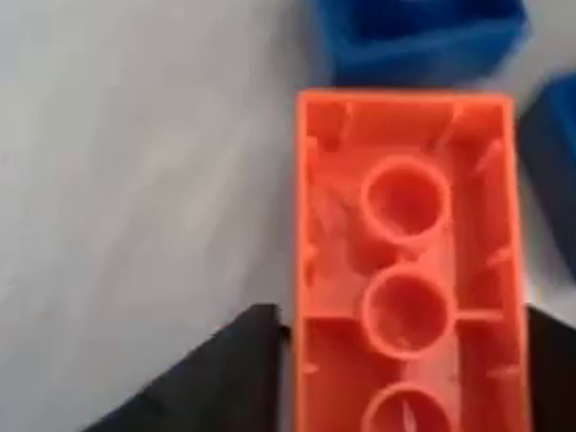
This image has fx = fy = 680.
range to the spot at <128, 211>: 119 millimeters
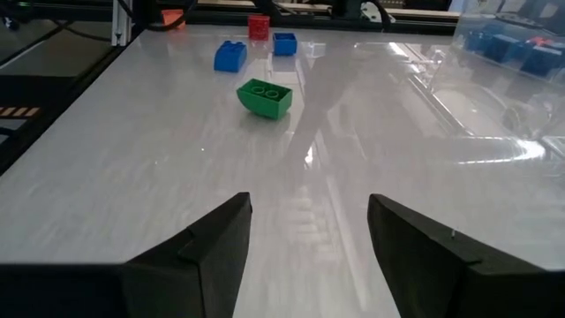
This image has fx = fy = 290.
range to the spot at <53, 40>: 2289 millimeters
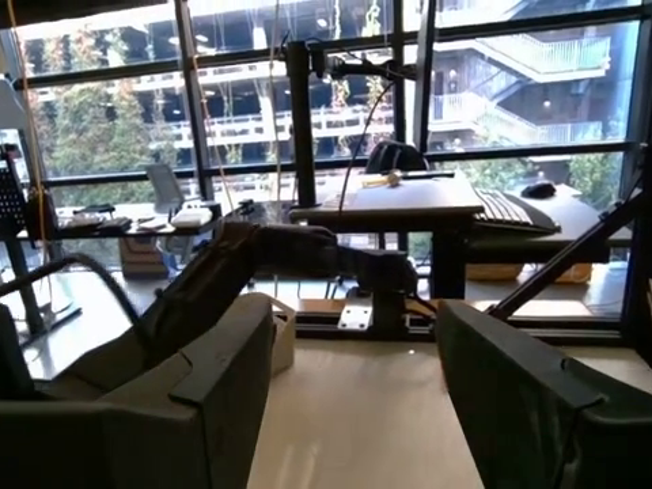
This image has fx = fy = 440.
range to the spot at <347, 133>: 3319 millimeters
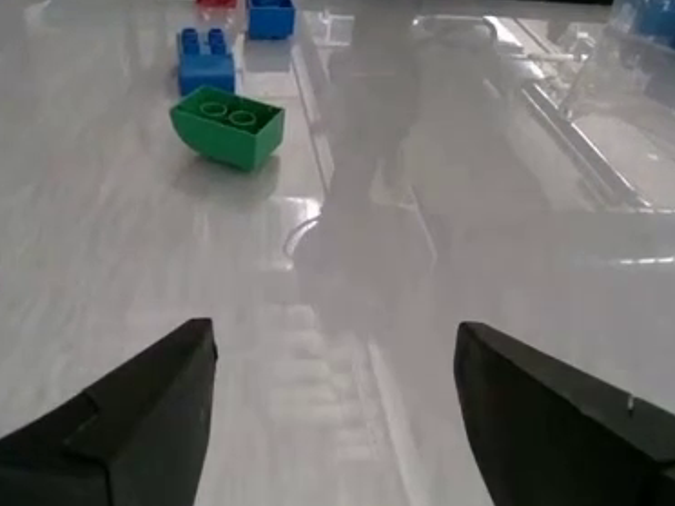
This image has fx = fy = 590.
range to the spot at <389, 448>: 186 millimeters
